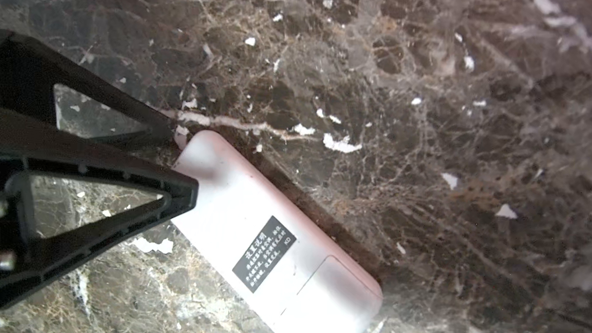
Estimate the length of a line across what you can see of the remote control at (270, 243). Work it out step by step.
True size ≈ 5.4 cm
Opposite edges: (231, 286), (301, 211)
Size in the image = √((301 - 231)² + (286 - 211)²) = 103 px
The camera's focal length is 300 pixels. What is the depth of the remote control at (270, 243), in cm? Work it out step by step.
Depth = focal length × true size / size in the image = 300 × 5.4 / 103 = 15.7 cm
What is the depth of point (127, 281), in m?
0.203
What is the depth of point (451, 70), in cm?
15.0
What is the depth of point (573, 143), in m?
0.136
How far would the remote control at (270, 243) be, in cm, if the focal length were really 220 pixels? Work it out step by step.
Depth = focal length × true size / size in the image = 220 × 5.4 / 103 = 11.5 cm
